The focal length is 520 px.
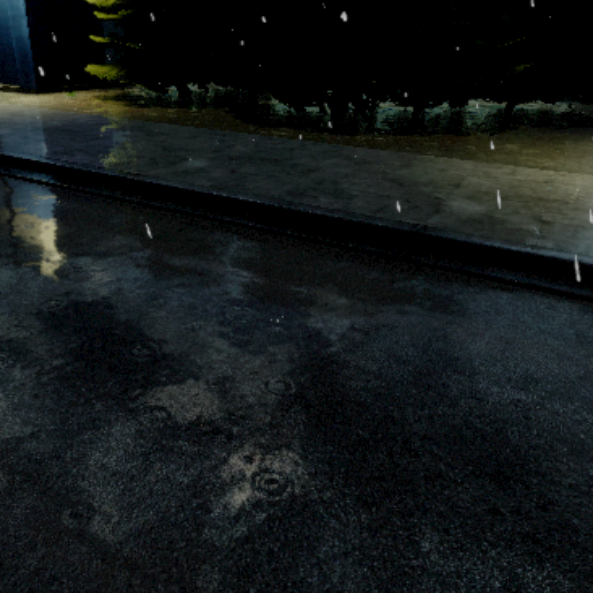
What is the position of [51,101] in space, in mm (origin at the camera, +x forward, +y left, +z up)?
(18622, 9148, 7213)

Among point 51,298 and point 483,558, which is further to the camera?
point 51,298

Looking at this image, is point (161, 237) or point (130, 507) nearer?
point (130, 507)

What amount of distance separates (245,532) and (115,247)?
4662mm

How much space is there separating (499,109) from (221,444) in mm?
21993

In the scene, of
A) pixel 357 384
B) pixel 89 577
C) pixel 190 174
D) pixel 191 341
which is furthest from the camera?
pixel 190 174

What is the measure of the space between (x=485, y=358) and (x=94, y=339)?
11.4 ft

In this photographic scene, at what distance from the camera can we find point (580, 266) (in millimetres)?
6412

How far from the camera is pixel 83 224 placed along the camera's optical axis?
23.6 feet

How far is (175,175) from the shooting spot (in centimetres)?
897

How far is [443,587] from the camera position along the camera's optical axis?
2.68m

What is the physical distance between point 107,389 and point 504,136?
1481cm

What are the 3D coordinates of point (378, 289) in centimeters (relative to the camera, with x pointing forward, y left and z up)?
(598, -86, 6)

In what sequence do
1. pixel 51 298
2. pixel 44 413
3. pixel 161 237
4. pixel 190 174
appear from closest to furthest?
pixel 44 413 → pixel 51 298 → pixel 161 237 → pixel 190 174

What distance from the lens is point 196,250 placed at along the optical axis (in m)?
6.61

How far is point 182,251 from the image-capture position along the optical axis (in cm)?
652

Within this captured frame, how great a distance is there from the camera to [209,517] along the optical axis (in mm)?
2860

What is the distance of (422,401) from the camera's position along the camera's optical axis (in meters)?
4.14

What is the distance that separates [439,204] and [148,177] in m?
4.67

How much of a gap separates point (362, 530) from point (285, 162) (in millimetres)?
8474

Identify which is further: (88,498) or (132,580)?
(88,498)

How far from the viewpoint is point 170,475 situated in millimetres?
3108

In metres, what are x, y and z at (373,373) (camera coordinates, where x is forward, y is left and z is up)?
(4.42, -0.61, -0.65)
